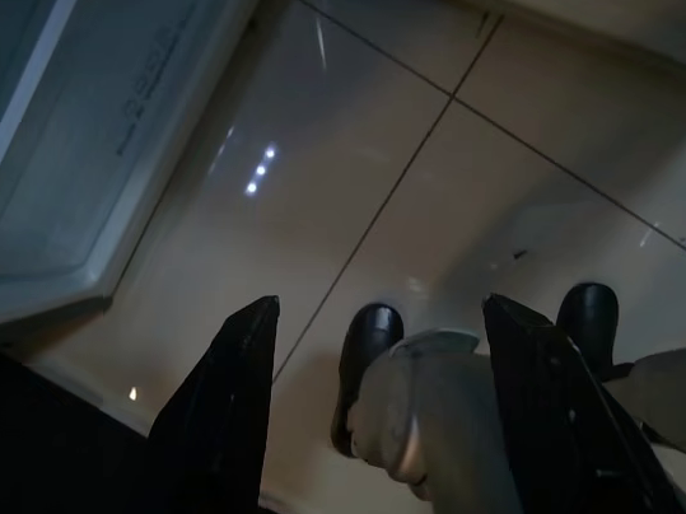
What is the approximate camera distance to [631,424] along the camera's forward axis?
0.241 ft

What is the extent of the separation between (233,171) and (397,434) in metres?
0.48

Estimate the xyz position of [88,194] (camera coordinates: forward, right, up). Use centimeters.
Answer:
(55.6, -27.1, 6.7)

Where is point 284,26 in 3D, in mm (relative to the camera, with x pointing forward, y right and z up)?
(662, -74, 293)

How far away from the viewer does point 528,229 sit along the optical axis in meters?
0.66

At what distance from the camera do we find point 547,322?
9.3cm

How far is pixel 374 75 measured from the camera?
0.66 metres

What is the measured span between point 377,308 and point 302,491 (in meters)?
0.27

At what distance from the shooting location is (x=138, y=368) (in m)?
0.70

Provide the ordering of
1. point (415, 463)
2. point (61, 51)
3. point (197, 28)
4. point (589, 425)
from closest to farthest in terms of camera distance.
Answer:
point (589, 425), point (415, 463), point (61, 51), point (197, 28)

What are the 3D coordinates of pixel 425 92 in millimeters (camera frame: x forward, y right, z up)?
(655, 105, 208)

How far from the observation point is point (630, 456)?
68mm

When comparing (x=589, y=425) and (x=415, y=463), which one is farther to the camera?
(x=415, y=463)

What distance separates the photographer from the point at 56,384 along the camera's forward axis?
0.70 m

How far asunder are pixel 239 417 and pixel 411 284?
1.977 feet

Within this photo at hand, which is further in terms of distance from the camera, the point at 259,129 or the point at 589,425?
the point at 259,129

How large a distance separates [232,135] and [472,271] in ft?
1.17

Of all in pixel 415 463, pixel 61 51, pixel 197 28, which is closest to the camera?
pixel 415 463

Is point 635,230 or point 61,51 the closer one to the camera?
point 61,51

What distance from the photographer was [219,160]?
26.70 inches

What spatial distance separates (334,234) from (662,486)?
61.5 cm

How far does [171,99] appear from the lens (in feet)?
1.96

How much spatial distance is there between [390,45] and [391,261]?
0.27 metres
